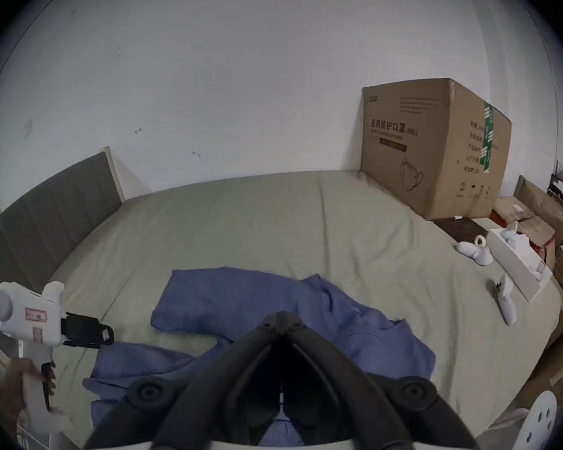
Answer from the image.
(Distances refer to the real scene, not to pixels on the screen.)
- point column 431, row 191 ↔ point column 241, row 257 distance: 25.1 in
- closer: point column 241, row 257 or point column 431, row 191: point column 241, row 257
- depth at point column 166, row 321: 11.1 in
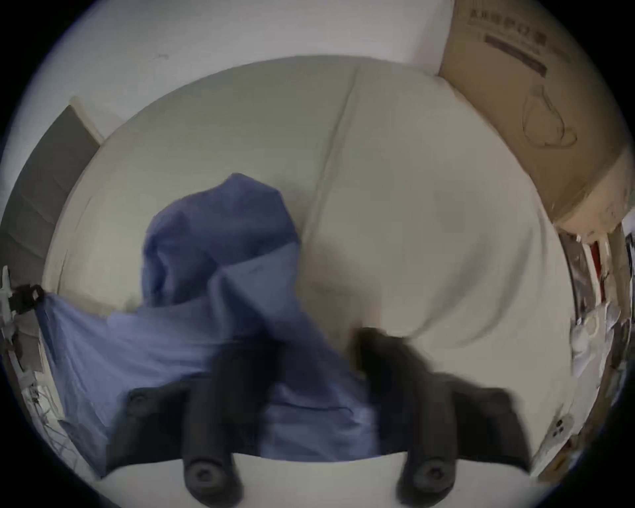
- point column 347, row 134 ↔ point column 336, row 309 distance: 6.5 in
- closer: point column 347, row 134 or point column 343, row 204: point column 343, row 204
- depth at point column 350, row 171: 5.8 in
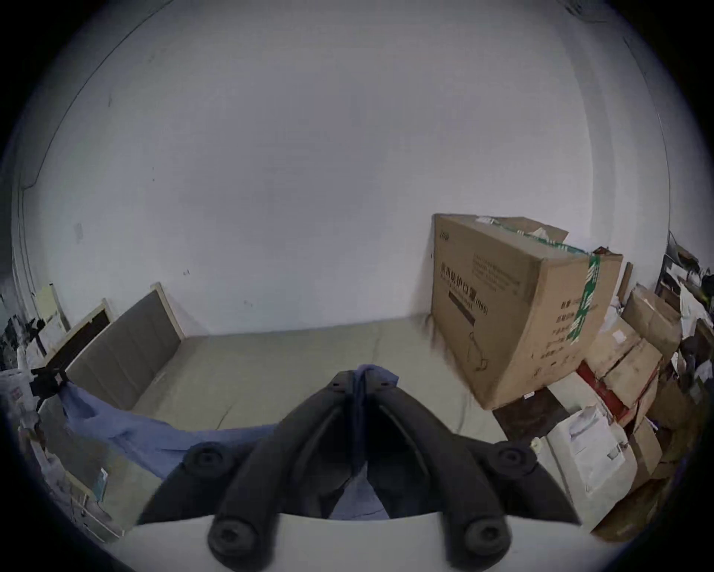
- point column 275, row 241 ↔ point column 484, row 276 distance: 31.6 in
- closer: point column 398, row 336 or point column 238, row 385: point column 238, row 385
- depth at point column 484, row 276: 21.0 in
